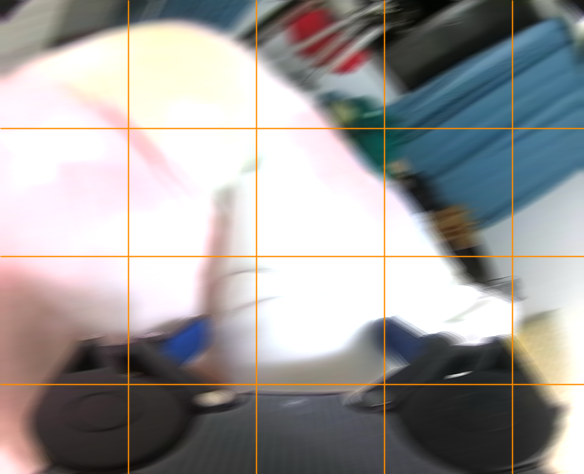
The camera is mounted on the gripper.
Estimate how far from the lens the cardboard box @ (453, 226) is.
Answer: The depth is 1.81 meters.
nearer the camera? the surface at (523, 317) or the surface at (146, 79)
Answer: Pretty sure it's the surface at (146, 79).
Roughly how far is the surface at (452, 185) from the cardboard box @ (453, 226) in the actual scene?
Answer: 0.32 meters
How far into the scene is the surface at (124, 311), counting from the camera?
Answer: Roughly 0.14 meters from the viewpoint.
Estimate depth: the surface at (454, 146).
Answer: I'd say 1.60 meters.
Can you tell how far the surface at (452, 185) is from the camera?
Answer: The surface at (452, 185) sits about 1.82 meters away.
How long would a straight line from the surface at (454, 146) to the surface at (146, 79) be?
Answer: roughly 1.98 meters
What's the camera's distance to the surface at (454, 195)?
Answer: 1.88 meters.
